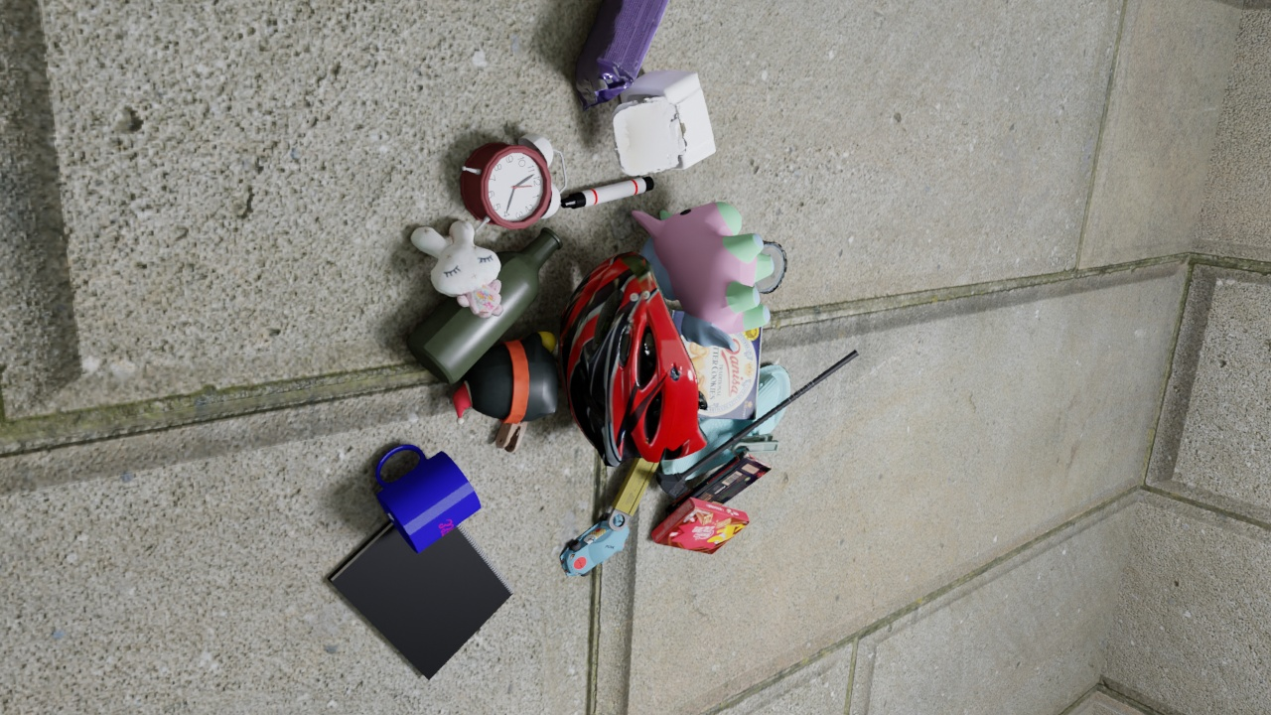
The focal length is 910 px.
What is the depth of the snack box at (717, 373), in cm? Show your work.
Opposite edges: (734, 333), (734, 419)
True span ~ 11.7 cm
Apparent span = 419 - 333 = 86 px
Depth = focal length * true span / apparent span = 910 * 11.7 / 86 = 123.8 cm
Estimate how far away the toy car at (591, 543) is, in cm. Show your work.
Opposite edges: (562, 568), (631, 517)
True span ~ 11.7 cm
Apparent span = sqrt((631 - 562)**2 + (568 - 517)**2) = 86 px
Depth = focal length * true span / apparent span = 910 * 11.7 / 86 = 123.8 cm
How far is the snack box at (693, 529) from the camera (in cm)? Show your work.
Opposite edges: (651, 535), (748, 518)
True span ~ 14.6 cm
Apparent span = sqrt((748 - 651)**2 + (535 - 518)**2) = 98 px
Depth = focal length * true span / apparent span = 910 * 14.6 / 98 = 135.6 cm
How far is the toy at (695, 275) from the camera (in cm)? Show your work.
Opposite edges: (631, 213), (767, 322)
True span ~ 21.3 cm
Apparent span = sqrt((767 - 631)**2 + (322 - 213)**2) = 174 px
Depth = focal length * true span / apparent span = 910 * 21.3 / 174 = 111.4 cm
